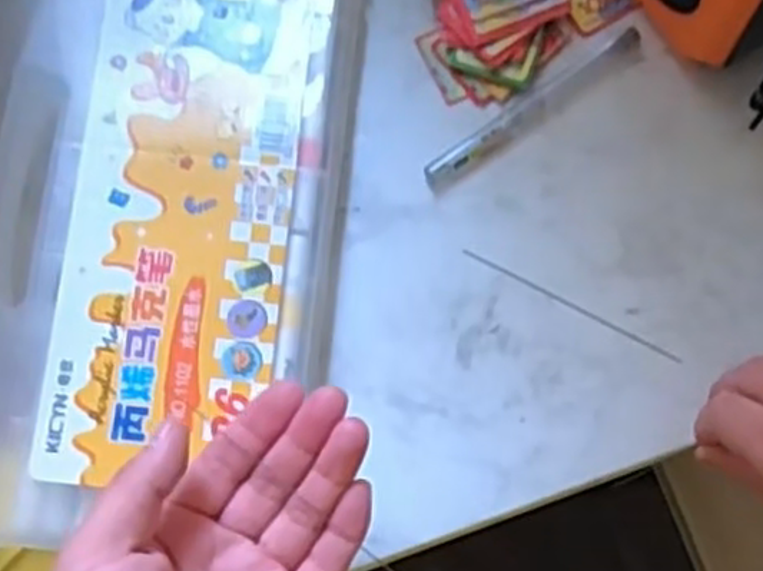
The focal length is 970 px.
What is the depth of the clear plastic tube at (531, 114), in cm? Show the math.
Edge pixels: (425, 180), (638, 26)
Physical span ≈ 12.1 cm
Apparent span = √((638 - 425)² + (180 - 26)²) = 263 px
Distance from the camera = focal length · physical span / apparent span = 970 · 12.1 / 263 = 44.6 cm
